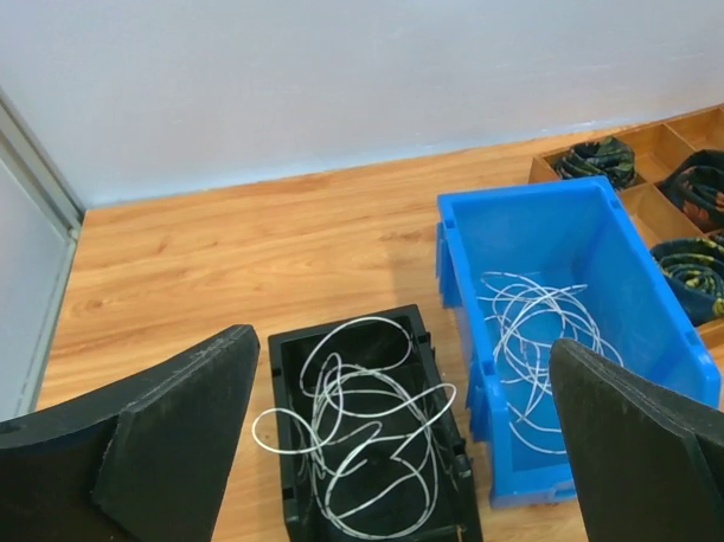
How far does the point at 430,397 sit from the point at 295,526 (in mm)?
123

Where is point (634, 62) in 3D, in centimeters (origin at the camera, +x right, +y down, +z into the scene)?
(33.5, -25.7, 60.2)

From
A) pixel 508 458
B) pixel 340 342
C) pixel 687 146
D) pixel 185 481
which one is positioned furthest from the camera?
pixel 687 146

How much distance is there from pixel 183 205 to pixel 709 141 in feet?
2.16

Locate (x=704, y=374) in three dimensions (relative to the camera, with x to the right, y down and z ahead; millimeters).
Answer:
(220, 67, 308)

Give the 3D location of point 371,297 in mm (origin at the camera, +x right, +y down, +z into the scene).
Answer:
(11, 27, 516)

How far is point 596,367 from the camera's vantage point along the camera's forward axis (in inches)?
4.40

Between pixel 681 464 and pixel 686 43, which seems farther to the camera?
pixel 686 43

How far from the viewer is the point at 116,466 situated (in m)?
0.08

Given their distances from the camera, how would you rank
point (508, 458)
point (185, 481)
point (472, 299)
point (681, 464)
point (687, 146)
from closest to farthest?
point (681, 464) < point (185, 481) < point (508, 458) < point (472, 299) < point (687, 146)

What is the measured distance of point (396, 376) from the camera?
436 millimetres

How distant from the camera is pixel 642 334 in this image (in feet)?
1.24

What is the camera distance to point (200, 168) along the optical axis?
64.1cm

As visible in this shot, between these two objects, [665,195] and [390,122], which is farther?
[390,122]

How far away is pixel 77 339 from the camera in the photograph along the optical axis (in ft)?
1.70

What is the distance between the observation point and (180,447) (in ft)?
0.34

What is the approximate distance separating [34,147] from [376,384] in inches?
18.30

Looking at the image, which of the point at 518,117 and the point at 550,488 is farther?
the point at 518,117

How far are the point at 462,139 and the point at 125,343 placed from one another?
0.46 m

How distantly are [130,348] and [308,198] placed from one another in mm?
253

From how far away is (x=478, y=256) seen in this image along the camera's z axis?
485 millimetres

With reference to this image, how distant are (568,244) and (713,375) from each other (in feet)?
0.66

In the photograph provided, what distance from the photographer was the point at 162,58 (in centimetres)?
54.0
